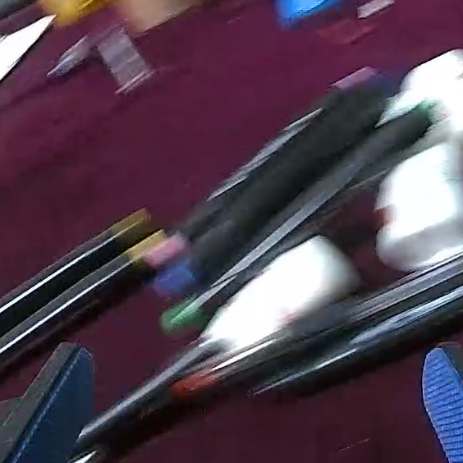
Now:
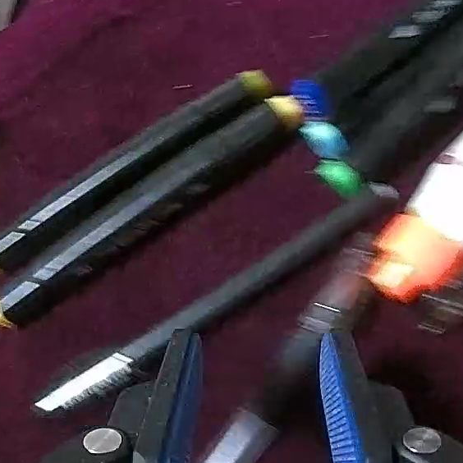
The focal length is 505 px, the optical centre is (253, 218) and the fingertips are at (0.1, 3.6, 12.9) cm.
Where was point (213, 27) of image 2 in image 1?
[123, 169]
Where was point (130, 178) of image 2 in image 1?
[44, 296]
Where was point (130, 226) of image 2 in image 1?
[40, 333]
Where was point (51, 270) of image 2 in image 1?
out of view
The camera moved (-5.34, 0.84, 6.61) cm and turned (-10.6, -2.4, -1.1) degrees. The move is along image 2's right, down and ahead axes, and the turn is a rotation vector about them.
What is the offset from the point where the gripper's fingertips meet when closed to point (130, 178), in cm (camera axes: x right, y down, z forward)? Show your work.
Same point in image 1: (44, 296)
Lens distortion: too large to triangulate
Depth ≈ 19.4 cm
Right of the camera ≈ -4.9 cm
Down from the camera ≈ -1.6 cm
From the fingertips = (right, down, depth) - fingertips = (-4.9, -1.6, 19.4) - (0.1, 3.6, 12.9) = (-5.0, -5.2, 6.5) cm
Between the fingers? no
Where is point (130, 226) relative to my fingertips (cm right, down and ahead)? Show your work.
Same point in image 1: (40, 333)
Lens distortion: too large to triangulate
Depth ≈ 18.0 cm
Right of the camera = (x - centre x) · depth / focal length = (130 - 253) · 18.0 / 505 = -4.4 cm
Down from the camera = (y - centre y) · depth / focal length = (226 - 218) · 18.0 / 505 = 0.3 cm
From the fingertips = (right, down, depth) - fingertips = (-4.4, 0.3, 18.0) - (0.1, 3.6, 12.9) = (-4.5, -3.3, 5.1) cm
Between the fingers? no
